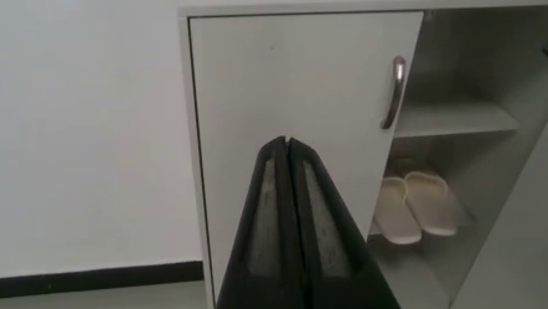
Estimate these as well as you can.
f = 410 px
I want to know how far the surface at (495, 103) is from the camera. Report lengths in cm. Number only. 68.4
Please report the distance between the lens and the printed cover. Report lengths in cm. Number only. Not found
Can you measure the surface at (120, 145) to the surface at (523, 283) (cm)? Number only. 73.8
